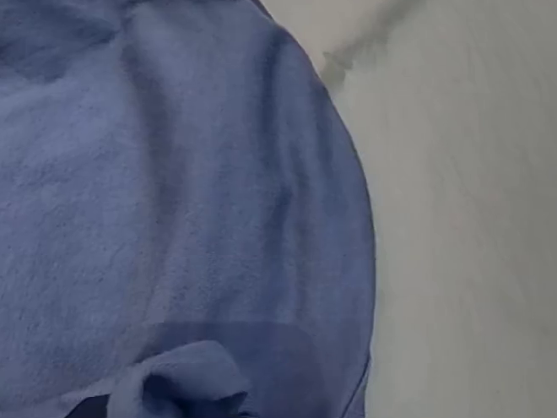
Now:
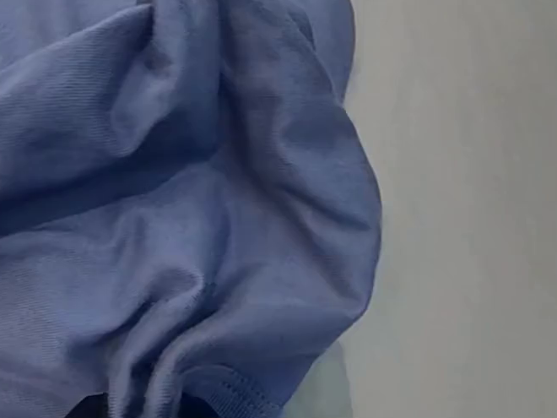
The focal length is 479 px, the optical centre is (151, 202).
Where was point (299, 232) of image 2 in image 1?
moved
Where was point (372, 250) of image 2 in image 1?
moved
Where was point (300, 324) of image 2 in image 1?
moved
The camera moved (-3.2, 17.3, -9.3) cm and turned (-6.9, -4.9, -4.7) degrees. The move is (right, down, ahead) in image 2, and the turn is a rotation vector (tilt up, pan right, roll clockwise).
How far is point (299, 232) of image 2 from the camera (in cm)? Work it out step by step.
Same point in image 1: it moved, so can't triangulate
Estimated depth ≈ 12.8 cm
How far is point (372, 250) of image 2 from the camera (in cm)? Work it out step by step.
Same point in image 1: it moved, so can't triangulate
Estimated depth ≈ 12.3 cm
